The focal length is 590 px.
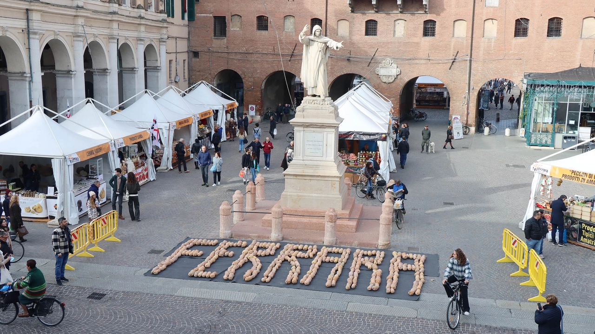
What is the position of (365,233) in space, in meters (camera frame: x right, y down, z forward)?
(1.81, 1.76, 15.78)

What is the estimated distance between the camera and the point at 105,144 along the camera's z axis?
19375mm

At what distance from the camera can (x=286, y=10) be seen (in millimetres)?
38250

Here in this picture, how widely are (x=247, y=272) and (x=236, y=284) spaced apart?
0.41m

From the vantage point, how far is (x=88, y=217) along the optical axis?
1728cm

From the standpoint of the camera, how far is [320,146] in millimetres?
16156

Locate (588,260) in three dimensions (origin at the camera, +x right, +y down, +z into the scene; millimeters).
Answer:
(7037, 2252, 14344)

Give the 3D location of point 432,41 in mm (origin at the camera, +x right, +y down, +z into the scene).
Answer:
(8339, -7793, 36656)

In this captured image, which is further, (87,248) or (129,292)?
(87,248)

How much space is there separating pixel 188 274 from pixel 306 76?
6.46 meters

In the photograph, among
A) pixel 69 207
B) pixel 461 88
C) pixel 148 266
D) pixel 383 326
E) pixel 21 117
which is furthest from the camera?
pixel 461 88

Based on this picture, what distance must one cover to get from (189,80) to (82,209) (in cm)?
2445

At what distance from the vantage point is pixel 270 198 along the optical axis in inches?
785

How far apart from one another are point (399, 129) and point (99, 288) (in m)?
23.1

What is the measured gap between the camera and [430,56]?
121 feet

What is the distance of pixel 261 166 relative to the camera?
2600cm

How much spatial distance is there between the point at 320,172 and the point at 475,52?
23679mm

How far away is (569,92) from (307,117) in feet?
68.8

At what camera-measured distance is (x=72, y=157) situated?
17.2m

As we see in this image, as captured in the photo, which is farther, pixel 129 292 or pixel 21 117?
pixel 21 117

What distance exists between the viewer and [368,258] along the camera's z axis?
14.1m

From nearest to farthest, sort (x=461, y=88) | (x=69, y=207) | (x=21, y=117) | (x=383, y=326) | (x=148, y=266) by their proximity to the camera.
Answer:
(x=383, y=326) → (x=148, y=266) → (x=69, y=207) → (x=21, y=117) → (x=461, y=88)

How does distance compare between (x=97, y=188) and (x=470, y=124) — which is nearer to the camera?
(x=97, y=188)
